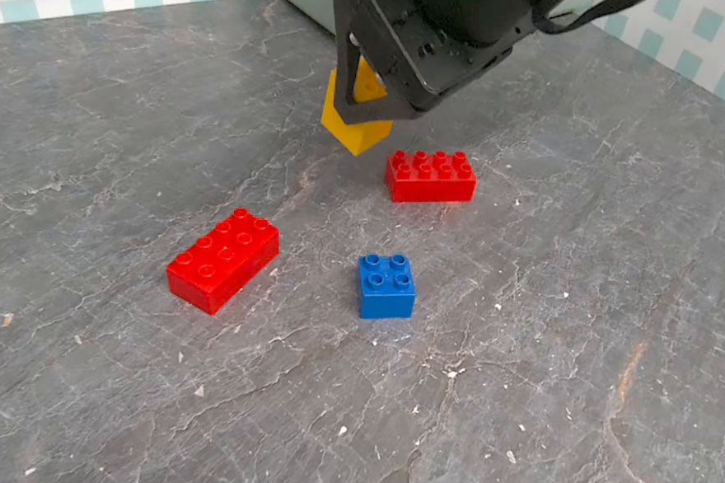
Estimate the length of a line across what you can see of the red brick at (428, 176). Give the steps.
Actual size ≈ 6.7 cm
Edge pixels: (385, 176), (475, 176)
Size in pixels = 475 - 385 = 90 px
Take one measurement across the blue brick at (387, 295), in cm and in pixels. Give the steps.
Actual size ≈ 3.6 cm
Edge pixels: (386, 256), (389, 318)
Size in pixels = √((389 - 386)² + (318 - 256)²) = 62 px
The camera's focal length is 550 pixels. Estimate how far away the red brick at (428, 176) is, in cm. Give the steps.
Distance from the camera = focal length × actual size / size in pixels = 550 × 6.7 / 90 = 40.9 cm
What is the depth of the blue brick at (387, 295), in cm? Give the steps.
Distance from the camera = focal length × actual size / size in pixels = 550 × 3.6 / 62 = 31.9 cm
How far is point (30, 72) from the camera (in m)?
0.458
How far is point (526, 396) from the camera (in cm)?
31.1
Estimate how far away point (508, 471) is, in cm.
28.0
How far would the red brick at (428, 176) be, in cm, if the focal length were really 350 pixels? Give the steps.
Distance from the camera = focal length × actual size / size in pixels = 350 × 6.7 / 90 = 26.1 cm
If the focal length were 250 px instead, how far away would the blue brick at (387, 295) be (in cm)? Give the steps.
Distance from the camera = focal length × actual size / size in pixels = 250 × 3.6 / 62 = 14.5 cm
